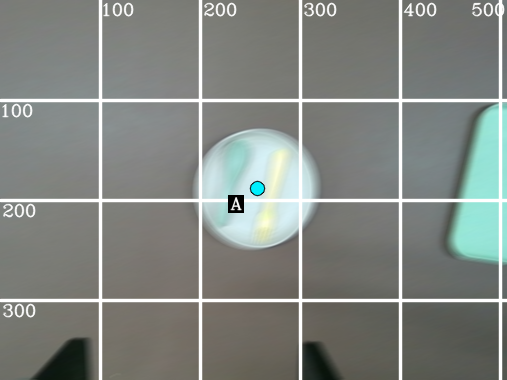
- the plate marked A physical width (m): 0.205
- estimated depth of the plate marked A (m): 0.627
